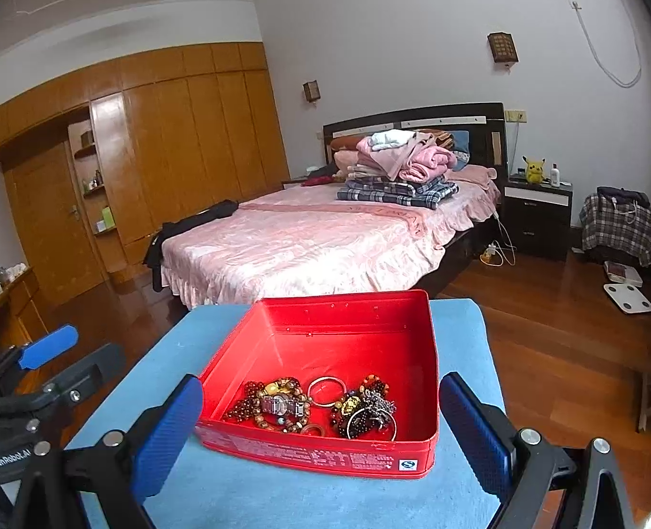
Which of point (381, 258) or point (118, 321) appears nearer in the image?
point (381, 258)

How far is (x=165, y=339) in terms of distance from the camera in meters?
0.50

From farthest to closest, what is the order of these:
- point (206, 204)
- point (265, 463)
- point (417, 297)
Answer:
point (206, 204) > point (417, 297) > point (265, 463)

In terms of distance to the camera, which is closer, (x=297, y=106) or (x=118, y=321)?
(x=118, y=321)

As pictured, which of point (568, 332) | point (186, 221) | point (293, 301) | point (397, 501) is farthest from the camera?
point (186, 221)

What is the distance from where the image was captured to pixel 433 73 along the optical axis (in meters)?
1.97

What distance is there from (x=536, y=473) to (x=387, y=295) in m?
0.35

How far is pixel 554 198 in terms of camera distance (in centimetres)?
137.5

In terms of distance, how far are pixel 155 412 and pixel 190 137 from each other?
3519 mm

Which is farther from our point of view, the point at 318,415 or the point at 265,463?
the point at 318,415

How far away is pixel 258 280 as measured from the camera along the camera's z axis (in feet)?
2.65

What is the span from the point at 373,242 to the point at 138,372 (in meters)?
0.85

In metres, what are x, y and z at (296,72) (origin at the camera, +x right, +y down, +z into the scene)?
(-0.346, -2.373, 3.050)

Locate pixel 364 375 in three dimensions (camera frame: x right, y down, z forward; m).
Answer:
(0.049, 0.135, 0.343)

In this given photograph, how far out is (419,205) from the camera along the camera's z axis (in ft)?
4.33

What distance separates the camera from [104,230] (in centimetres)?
251.2

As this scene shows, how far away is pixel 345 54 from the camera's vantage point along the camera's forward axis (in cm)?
247.1

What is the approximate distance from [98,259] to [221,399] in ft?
11.45

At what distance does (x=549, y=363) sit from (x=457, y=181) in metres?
1.29

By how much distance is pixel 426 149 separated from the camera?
4.145ft

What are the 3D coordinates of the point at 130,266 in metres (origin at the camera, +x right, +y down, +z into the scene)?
(-2.111, -0.027, 2.701)

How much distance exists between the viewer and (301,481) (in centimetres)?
22.0

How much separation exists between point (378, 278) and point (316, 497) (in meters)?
0.87
